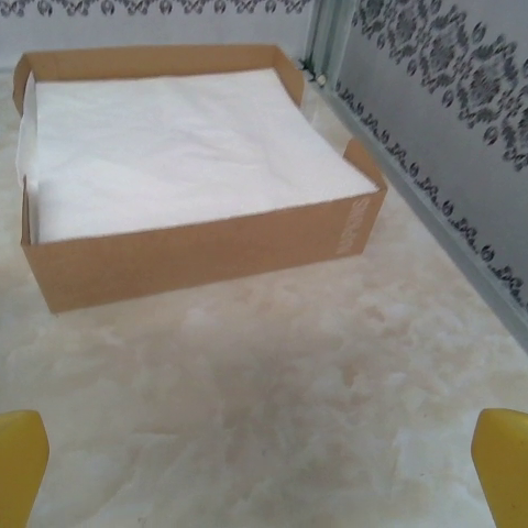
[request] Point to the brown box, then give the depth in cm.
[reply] 205,256, 25.3 cm
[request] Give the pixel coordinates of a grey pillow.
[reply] no grey pillow in view
